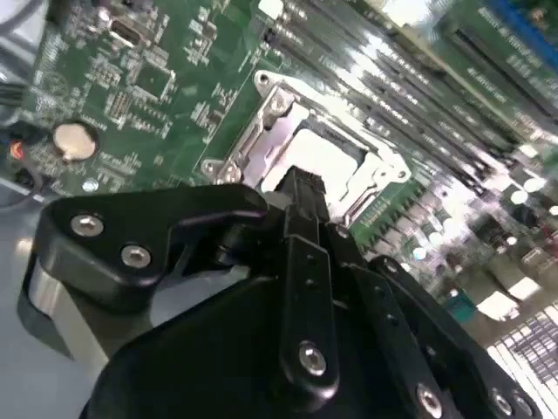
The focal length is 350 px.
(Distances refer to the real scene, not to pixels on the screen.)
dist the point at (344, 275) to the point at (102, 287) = 6.6cm
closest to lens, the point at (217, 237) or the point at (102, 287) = The point at (102, 287)
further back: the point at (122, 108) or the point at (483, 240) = The point at (483, 240)
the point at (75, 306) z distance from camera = 6.8cm
